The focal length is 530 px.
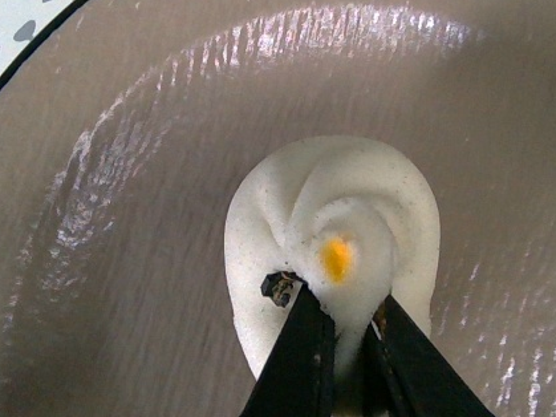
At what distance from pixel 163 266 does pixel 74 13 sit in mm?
81

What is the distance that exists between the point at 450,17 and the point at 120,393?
134 mm

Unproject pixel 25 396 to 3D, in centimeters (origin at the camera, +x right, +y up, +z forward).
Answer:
(-6.8, -5.0, 14.5)

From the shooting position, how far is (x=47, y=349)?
0.491ft

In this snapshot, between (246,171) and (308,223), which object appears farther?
(246,171)

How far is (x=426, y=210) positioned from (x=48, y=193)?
0.11m

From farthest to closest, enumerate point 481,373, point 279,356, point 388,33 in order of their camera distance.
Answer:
point 388,33, point 481,373, point 279,356

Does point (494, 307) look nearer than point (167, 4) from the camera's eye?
Yes

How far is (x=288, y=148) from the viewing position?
0.331 ft

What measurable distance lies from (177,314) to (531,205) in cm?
9.8

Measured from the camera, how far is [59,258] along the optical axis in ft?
0.52

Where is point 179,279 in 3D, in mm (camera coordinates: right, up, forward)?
(-28, -20, 153)

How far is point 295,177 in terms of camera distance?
9.6 centimetres

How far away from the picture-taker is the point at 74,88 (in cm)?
16.0

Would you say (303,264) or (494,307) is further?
(494,307)

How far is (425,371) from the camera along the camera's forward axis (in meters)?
0.07

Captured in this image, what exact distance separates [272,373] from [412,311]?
3.5cm

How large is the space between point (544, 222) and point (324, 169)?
0.212 feet

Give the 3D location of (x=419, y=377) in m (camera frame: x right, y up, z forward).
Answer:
(0.019, -0.023, 0.072)

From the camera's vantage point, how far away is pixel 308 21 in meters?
0.15

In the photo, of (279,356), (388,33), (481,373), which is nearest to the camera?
(279,356)

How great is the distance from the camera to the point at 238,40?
15.9cm

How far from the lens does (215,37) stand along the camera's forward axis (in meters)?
0.16
